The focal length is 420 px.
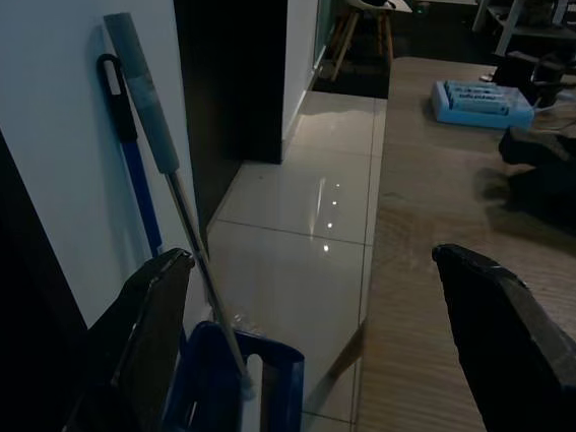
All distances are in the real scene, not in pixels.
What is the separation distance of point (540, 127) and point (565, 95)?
0.077 meters

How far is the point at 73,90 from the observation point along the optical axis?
17.07 inches

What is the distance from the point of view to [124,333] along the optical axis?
0.071 metres

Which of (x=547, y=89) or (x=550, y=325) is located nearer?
(x=550, y=325)

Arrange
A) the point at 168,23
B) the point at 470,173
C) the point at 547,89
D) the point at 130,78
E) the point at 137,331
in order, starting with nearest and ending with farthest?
the point at 137,331
the point at 470,173
the point at 547,89
the point at 130,78
the point at 168,23

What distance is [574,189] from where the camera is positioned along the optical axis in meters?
0.264

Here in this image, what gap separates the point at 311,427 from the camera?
0.896 meters

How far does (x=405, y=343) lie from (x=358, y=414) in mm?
41

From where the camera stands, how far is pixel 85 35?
1.431 ft

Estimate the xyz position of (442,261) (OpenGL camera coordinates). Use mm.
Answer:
(38, -11, -103)

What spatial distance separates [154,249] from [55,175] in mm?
227

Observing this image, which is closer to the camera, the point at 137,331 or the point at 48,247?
the point at 137,331

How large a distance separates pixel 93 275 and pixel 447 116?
44.4 cm

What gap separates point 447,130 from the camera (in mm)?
380

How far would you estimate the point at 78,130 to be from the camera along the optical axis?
452 millimetres

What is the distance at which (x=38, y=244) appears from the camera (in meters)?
0.415

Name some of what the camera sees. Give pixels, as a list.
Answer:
- floor tiles (303,220)

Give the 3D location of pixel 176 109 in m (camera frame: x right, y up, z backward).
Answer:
(-0.179, 0.171, -0.664)
